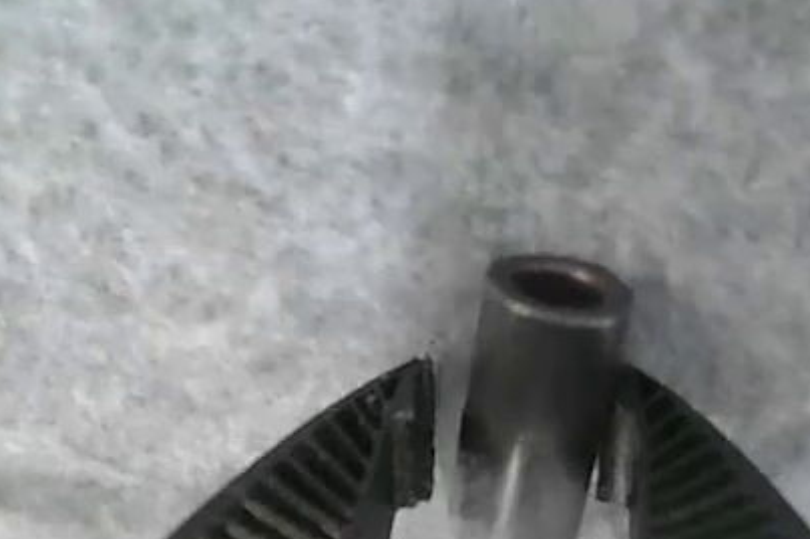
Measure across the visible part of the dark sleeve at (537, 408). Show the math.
Actual span ≈ 1.9 cm
Edges: (466, 396), (611, 421)
Apparent span = √((611 − 466)² + (421 − 396)²) = 147 px
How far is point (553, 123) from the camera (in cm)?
11.3
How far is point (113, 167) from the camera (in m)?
0.117
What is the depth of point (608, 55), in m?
0.110
